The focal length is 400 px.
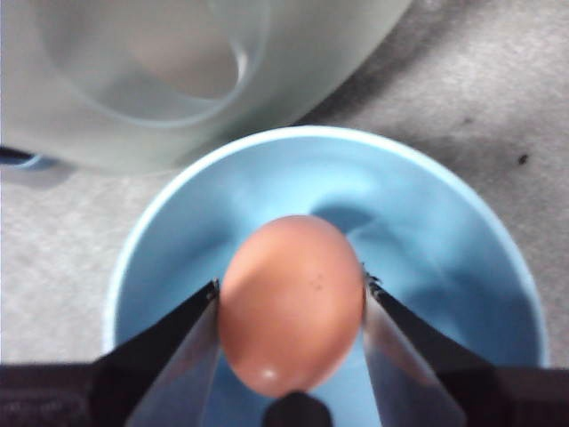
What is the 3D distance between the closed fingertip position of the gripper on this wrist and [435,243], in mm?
51

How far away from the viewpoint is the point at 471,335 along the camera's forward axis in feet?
0.419

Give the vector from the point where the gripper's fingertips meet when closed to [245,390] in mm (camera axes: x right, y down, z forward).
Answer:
(-17, 42, 20)

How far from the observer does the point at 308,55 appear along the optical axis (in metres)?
0.109

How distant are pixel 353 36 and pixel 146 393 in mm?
104

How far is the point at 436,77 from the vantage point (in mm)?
158

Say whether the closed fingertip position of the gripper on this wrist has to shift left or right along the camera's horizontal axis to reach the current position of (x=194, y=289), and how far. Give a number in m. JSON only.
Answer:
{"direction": "left", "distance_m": 0.038}

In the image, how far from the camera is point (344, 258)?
0.115m

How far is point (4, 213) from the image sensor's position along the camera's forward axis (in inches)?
7.95

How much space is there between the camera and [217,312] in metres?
0.114

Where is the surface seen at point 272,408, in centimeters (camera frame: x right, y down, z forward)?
(-0.4, 4.0, 8.2)

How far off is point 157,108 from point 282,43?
0.036m

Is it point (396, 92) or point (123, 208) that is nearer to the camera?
point (396, 92)

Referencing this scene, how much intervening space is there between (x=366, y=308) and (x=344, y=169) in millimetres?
43

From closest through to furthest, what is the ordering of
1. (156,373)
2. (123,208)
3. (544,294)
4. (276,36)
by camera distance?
(156,373), (276,36), (544,294), (123,208)

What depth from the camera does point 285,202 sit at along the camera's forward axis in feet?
0.478

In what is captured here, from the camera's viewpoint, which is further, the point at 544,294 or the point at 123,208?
the point at 123,208

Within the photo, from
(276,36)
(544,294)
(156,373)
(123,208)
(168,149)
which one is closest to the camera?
(156,373)

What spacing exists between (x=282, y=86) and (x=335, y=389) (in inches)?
4.25

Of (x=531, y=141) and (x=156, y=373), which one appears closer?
(x=156, y=373)

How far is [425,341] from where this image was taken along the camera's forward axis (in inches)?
3.62

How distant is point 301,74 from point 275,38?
1.8 cm

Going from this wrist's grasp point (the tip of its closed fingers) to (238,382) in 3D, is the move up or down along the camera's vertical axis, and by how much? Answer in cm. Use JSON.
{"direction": "down", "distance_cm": 4.0}

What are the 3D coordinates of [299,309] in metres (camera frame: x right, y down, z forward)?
(0.002, 0.025, 0.104)

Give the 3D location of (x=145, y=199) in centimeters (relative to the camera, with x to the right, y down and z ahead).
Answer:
(-6.7, -0.6, 18.5)

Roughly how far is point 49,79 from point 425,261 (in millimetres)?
123

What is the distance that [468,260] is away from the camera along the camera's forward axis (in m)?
0.122
